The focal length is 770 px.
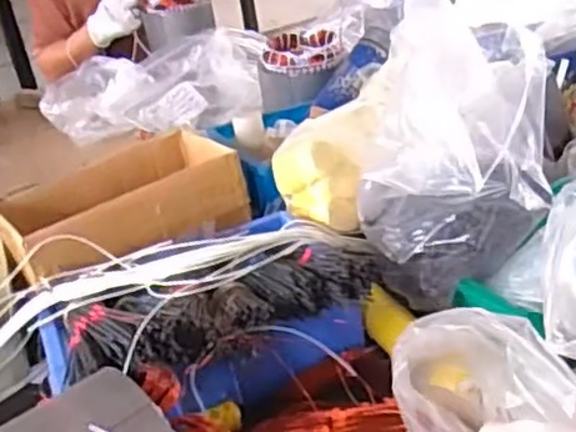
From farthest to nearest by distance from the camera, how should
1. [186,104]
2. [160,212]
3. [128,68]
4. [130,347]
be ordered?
1. [128,68]
2. [186,104]
3. [160,212]
4. [130,347]

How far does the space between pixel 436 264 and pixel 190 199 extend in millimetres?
331

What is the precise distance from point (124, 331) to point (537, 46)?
0.494 meters

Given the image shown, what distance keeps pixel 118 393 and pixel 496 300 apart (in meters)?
0.366

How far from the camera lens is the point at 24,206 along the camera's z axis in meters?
0.980

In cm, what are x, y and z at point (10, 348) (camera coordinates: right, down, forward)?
(-28.8, 13.8, 84.1)

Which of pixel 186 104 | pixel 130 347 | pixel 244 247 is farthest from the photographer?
pixel 186 104

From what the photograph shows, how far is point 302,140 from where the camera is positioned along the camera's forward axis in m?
0.921

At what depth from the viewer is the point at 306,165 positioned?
0.919m

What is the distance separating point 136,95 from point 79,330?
70.7 centimetres

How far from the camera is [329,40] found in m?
1.328

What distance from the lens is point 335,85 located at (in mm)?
1187

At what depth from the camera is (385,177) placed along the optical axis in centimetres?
76.1

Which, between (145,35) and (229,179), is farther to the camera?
(145,35)

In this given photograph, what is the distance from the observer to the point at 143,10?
1855 mm

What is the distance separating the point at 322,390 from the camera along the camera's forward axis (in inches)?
29.48

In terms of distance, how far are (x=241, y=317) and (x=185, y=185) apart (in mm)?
301

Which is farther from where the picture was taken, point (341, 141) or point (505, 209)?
point (341, 141)

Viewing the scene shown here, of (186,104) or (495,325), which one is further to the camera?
(186,104)

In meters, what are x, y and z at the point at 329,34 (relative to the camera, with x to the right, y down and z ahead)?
(0.072, -0.317, 1.324)

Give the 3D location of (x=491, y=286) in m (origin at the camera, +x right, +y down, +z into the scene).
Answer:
(0.204, 0.070, 0.756)

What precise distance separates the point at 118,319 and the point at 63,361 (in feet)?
0.204

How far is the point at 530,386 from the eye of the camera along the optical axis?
58.5 cm
